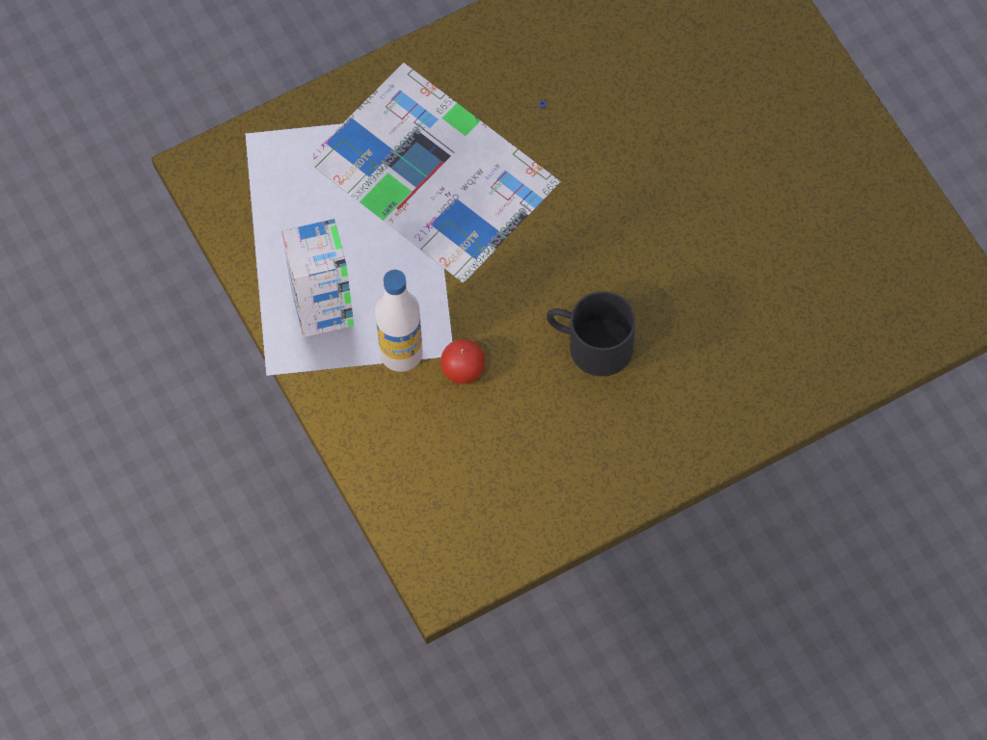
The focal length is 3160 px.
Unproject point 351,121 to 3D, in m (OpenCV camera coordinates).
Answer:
(-0.203, -0.355, 4.526)

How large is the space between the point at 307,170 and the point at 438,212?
198 mm

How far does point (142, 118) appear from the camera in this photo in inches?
210.54

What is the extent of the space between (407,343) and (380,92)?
0.447 m

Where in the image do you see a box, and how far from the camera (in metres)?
(318, 277), 4.233 metres

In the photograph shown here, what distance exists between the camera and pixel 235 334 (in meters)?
5.182

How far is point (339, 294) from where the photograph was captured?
4.294m

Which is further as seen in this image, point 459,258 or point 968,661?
point 968,661

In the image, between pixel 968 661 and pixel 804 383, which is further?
pixel 968 661

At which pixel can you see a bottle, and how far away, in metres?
(398, 324), 4.232 metres

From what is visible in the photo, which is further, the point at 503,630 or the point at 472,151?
the point at 503,630

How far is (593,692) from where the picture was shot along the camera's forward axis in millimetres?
4926

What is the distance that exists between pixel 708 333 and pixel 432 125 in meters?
0.507

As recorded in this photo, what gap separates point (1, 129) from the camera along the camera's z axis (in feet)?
17.525

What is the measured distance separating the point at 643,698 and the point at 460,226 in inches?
35.25

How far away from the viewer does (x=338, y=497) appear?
16.611 ft

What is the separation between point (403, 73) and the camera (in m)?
4.557

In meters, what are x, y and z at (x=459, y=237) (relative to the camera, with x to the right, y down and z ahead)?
(-0.048, -0.186, 4.449)

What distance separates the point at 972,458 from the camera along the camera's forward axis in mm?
5079
